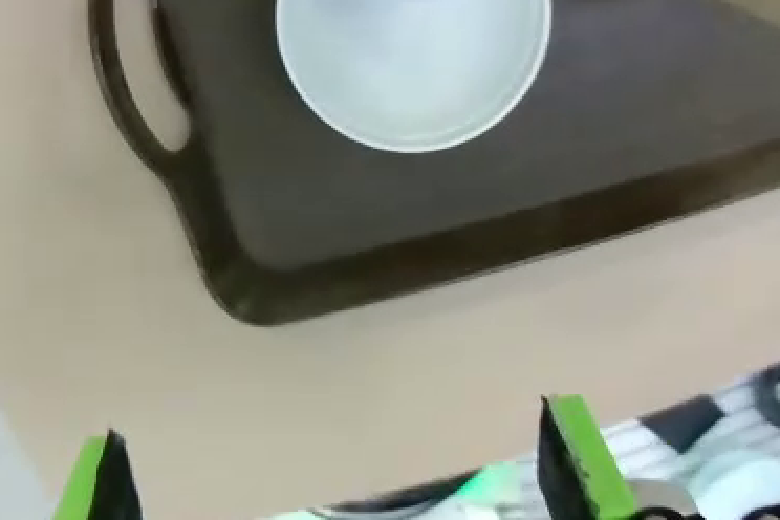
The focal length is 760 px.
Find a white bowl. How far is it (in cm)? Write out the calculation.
Pixel: (414, 13)
Endpoints: (275, 15), (550, 15)
Span in the image = 550 − 275 = 275 px
Real span ≈ 12.7 cm
Distance from the camera = focal length × real span ÷ span in the image = 760 × 12.7 ÷ 275 = 35.1 cm
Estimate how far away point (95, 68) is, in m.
0.354
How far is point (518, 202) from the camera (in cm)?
39.8
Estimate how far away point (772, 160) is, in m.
0.395
